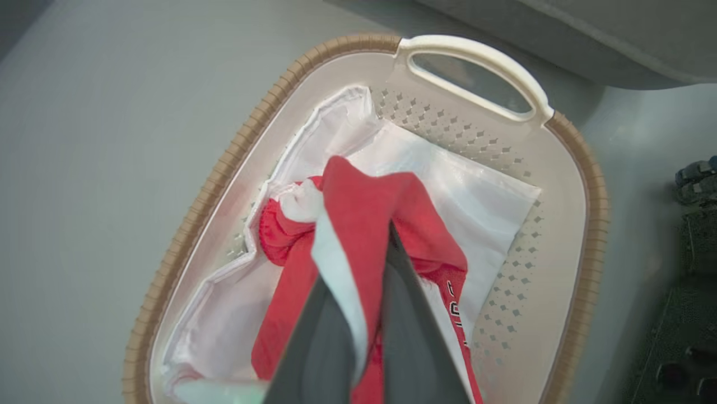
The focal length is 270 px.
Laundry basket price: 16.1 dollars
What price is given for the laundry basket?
16.1 dollars
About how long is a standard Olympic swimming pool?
50 metres
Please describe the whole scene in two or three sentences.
A cream basket with a tan rim and a white handle sits on a plain grey surface, seen from above. Inside are white material and a red and white garment, with the dark gripper reaching in over the garment. Part of a grey object shows at the top right, and some dark equipment is at the right edge.
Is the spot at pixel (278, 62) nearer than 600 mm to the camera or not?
Yes
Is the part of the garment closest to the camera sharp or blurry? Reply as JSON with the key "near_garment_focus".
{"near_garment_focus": "blurry"}
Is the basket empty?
No, there is fabric in it.
